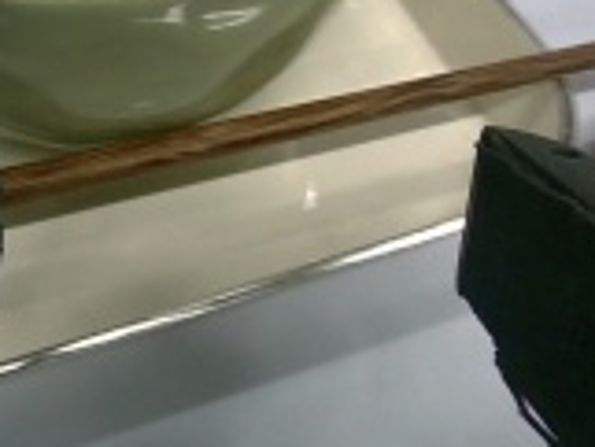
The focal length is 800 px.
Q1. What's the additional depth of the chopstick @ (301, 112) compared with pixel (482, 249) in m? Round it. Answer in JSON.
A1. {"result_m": 0.04}

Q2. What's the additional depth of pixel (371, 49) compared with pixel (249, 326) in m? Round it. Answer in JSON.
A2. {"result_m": 0.04}

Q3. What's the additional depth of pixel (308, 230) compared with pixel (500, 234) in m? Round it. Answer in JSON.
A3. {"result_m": 0.06}

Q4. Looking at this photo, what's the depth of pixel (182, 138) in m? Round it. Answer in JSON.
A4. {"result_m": 0.13}

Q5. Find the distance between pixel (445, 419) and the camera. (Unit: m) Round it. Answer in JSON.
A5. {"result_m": 0.14}

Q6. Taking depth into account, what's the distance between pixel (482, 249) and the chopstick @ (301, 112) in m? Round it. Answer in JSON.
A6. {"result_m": 0.05}

